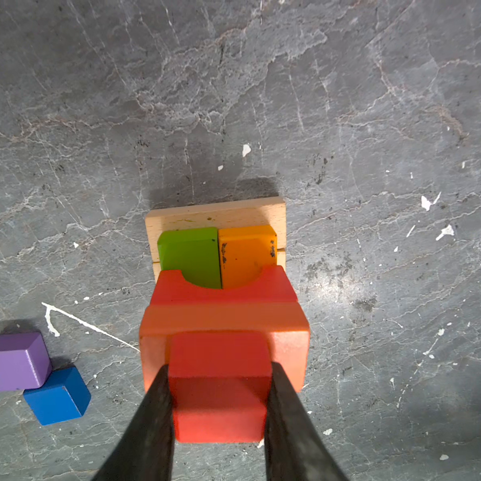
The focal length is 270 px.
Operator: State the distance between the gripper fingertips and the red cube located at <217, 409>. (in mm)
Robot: 12
